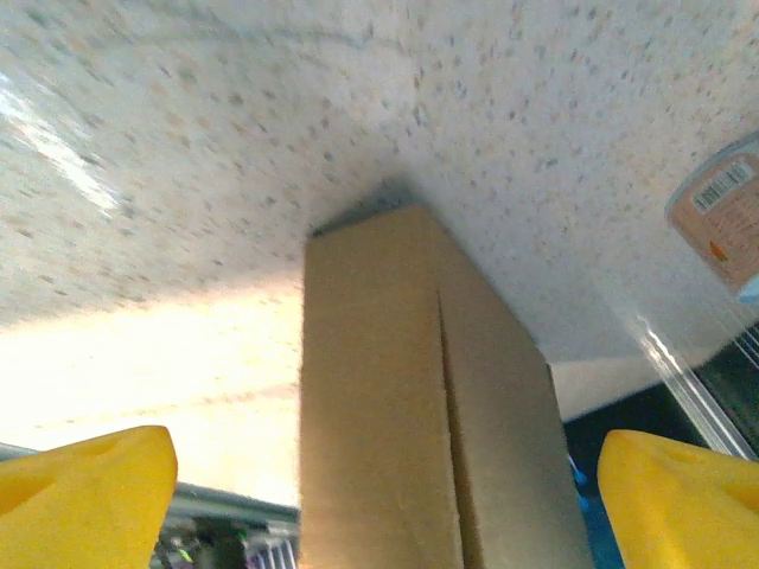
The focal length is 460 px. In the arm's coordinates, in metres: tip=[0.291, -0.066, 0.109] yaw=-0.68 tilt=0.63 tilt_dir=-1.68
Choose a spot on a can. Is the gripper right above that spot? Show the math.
Can: pixel (713, 208)
Where the gripper would land: (271, 147)
Error right in the picture ≈ 0.213 m
Error up in the picture ≈ -0.085 m
Picture right, in the arm's axes = (cos(yaw), sin(yaw)) = (cos(-0.68), sin(-0.68)) = (0.778, -0.629)
Picture up, in the arm's axes = (-sin(yaw), cos(yaw)) = (0.629, 0.778)
Move = error right × picture right + error up × picture up = 0.213 × (0.778, -0.629) + (-0.085) × (0.629, 0.778) = (0.112, -0.200) m
Target = tip + move = (0.291, -0.066) + (0.112, -0.200) = (0.403, -0.266) m
Length of the move = √(0.112² + (-0.200)²) = 0.229 m
Lined up (within 0.02 m)? 0.229 ≥ 0.02, so no
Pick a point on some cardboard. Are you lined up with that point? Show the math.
Cardboard: pixel (435, 467)
Where the gripper would land: (271, 147)
Error right in the picture ≈ 0.017 m
Error up in the picture ≈ -0.053 m
Picture right, in the arm's axes = (cos(yaw), sin(yaw)) = (cos(-0.68), sin(-0.68)) = (0.778, -0.629)
Picture up, in the arm's axes = (-sin(yaw), cos(yaw)) = (0.629, 0.778)
Move = error right × picture right + error up × picture up = 0.017 × (0.778, -0.629) + (-0.053) × (0.629, 0.778) = (-0.020, -0.052) m
Target = tip + move = (0.291, -0.066) + (-0.020, -0.052) = (0.271, -0.118) m
Length of the move = √((-0.020)² + (-0.052)²) = 0.056 m
Lined up (within 0.02 m)? 0.056 ≥ 0.02, so no
